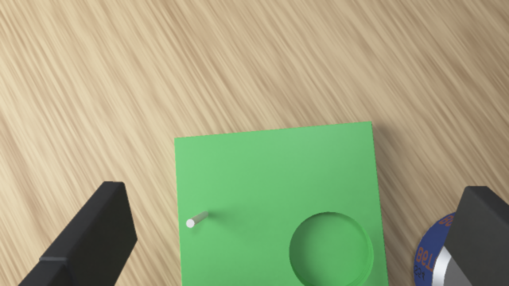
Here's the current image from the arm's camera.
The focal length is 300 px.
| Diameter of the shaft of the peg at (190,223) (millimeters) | 5 millimetres |
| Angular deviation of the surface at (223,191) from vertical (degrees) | 90 deg |
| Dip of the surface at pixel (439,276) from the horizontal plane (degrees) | 45 deg |
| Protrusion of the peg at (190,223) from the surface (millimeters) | 32 millimetres |
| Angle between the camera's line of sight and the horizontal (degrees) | 83 deg |
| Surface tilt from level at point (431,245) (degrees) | 90 deg |
